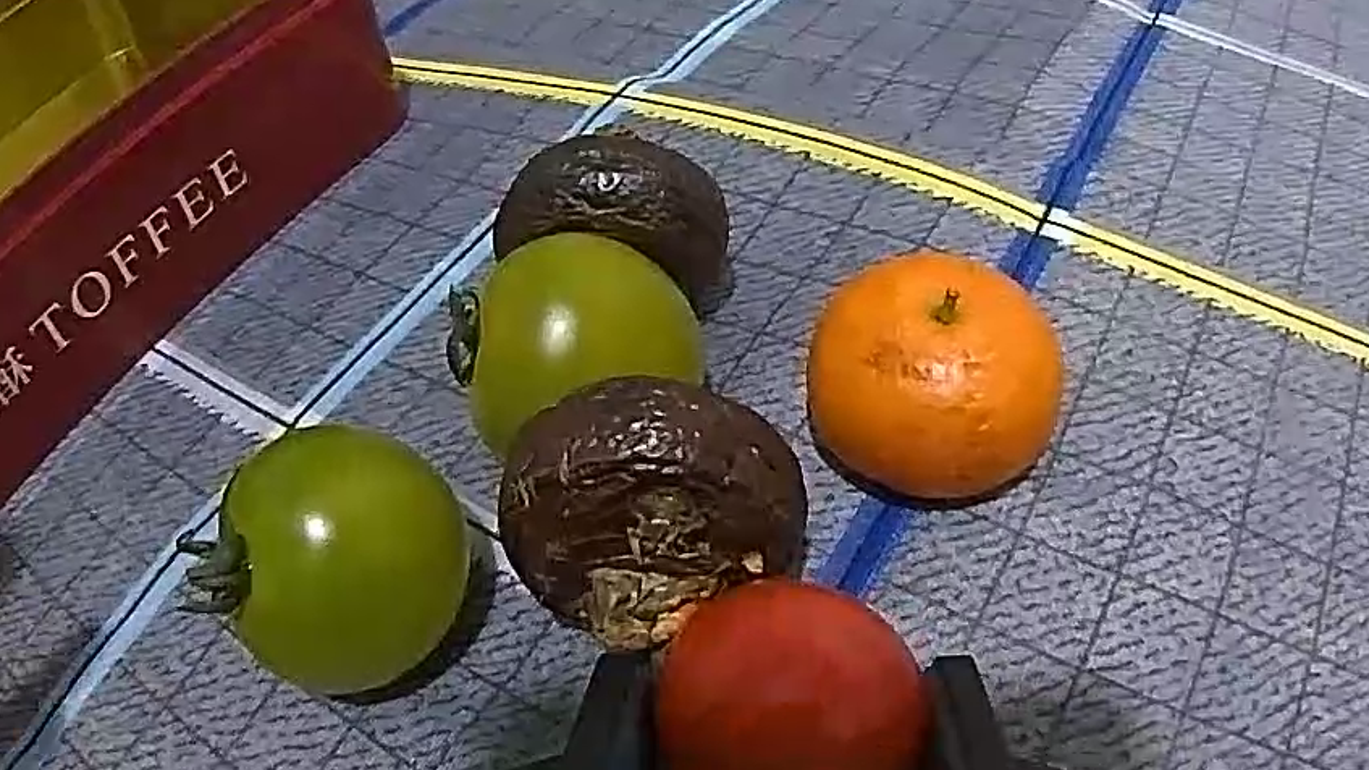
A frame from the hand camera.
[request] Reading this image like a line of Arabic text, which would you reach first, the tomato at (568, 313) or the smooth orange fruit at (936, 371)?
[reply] the smooth orange fruit
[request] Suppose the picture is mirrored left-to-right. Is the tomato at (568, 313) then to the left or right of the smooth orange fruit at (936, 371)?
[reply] right
